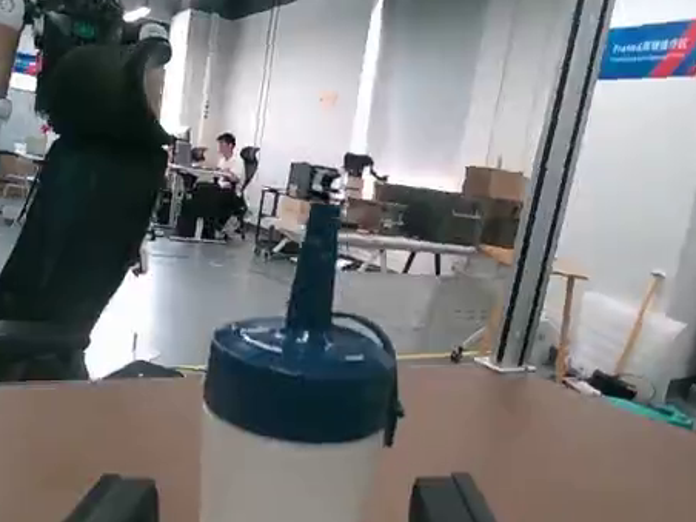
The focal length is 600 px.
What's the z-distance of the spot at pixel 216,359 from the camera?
16 cm
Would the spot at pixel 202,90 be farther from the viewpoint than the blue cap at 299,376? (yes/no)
yes
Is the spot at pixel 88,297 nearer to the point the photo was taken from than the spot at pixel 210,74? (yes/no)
yes
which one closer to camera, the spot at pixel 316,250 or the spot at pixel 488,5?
the spot at pixel 316,250
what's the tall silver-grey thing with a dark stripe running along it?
It's a metal post, which looks like an aluminum profile.
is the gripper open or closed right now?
The gripper is open, with its two fingers spread apart.
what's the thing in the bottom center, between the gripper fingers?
It's a squeeze bottle with a nozzle top.
